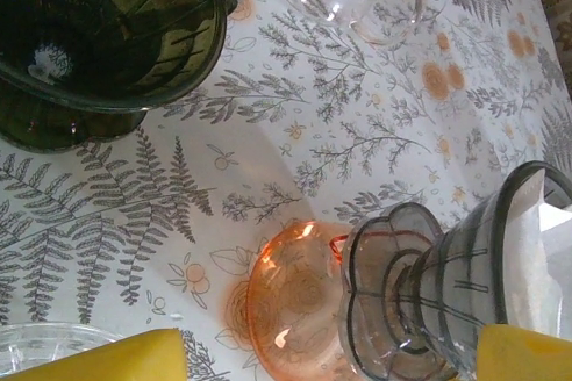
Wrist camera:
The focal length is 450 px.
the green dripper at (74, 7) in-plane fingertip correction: 11.9cm to the left; 5.4cm up
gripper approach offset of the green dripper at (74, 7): 15.7cm
